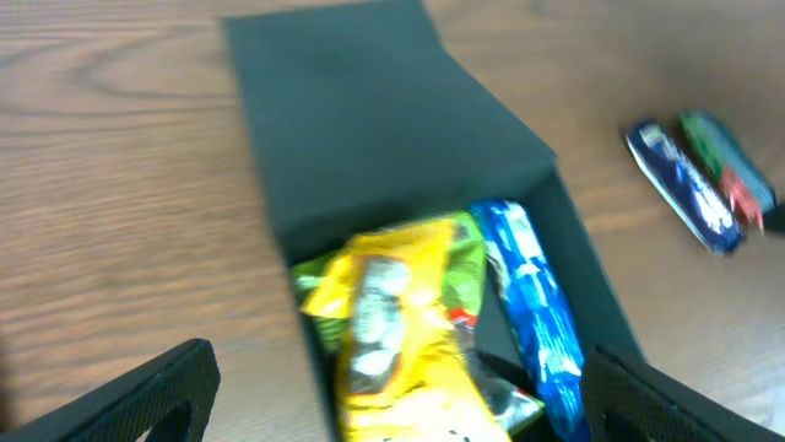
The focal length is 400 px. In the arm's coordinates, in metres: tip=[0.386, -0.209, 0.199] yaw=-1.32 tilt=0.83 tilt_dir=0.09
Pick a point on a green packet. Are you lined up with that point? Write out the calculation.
Green packet: at (461, 286)
Spot straight below the gripper: (348, 366)
Gap right in the picture ≈ 0.078 m
Gap up in the picture ≈ 0.055 m
Picture right, in the arm's axes = (cos(yaw), sin(yaw)) = (cos(-1.32), sin(-1.32)) = (0.248, -0.969)
Picture up, in the arm's axes = (-sin(yaw), cos(yaw)) = (0.969, 0.248)
Move = gap right * picture right + gap up * picture up = 0.078 * (0.248, -0.969) + 0.055 * (0.969, 0.248) = (0.073, -0.062) m
New position = tip + move = (0.386, -0.209) + (0.073, -0.062) = (0.459, -0.271) m
Distance to move = sqrt(0.073^2 + (-0.062)^2) = 0.096 m
Lined up (within 0.02 m)? 0.096 >= 0.02, so no
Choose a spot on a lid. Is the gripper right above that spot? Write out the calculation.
Lid: at (388, 141)
Spot straight below the gripper: (348, 366)
Gap right in the picture ≈ 0.019 m
Gap up in the picture ≈ 0.152 m
Picture right, in the arm's axes = (cos(yaw), sin(yaw)) = (cos(-1.32), sin(-1.32)) = (0.248, -0.969)
Picture up, in the arm's axes = (-sin(yaw), cos(yaw)) = (0.969, 0.248)
Move = gap right * picture right + gap up * picture up = 0.019 * (0.248, -0.969) + 0.152 * (0.969, 0.248) = (0.152, 0.019) m
New position = tip + move = (0.386, -0.209) + (0.152, 0.019) = (0.538, -0.190) m
Distance to move = sqrt(0.152^2 + 0.019^2) = 0.153 m
Lined up (within 0.02 m)? 0.153 >= 0.02, so no
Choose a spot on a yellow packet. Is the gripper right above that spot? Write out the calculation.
Yellow packet: at (410, 399)
Spot straight below the gripper: (348, 366)
Gap right in the picture ≈ 0.034 m
Gap up in the picture ≈ -0.016 m
Picture right, in the arm's axes = (cos(yaw), sin(yaw)) = (cos(-1.32), sin(-1.32)) = (0.248, -0.969)
Picture up, in the arm's axes = (-sin(yaw), cos(yaw)) = (0.969, 0.248)
Move = gap right * picture right + gap up * picture up = 0.034 * (0.248, -0.969) + (-0.016) * (0.969, 0.248) = (-0.007, -0.037) m
New position = tip + move = (0.386, -0.209) + (-0.007, -0.037) = (0.379, -0.246) m
Distance to move = sqrt((-0.007)^2 + (-0.037)^2) = 0.038 m
Lined up (within 0.02 m)? 0.038 >= 0.02, so no
